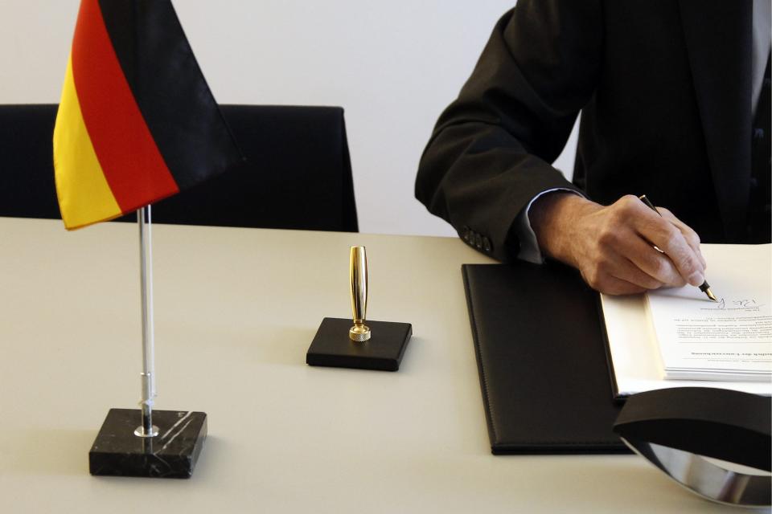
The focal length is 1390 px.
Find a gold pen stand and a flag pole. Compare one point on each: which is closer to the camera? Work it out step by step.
Gold pen stand: at (359, 330), depth: about 111.8 cm
Flag pole: at (147, 324), depth: about 94.5 cm
Depths: 94.5 < 111.8
Closer to the camera: flag pole
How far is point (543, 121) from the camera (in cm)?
153.9
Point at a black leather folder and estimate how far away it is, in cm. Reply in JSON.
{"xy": [540, 360], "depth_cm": 109.3}
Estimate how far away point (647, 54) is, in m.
1.518
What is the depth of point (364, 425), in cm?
101.1
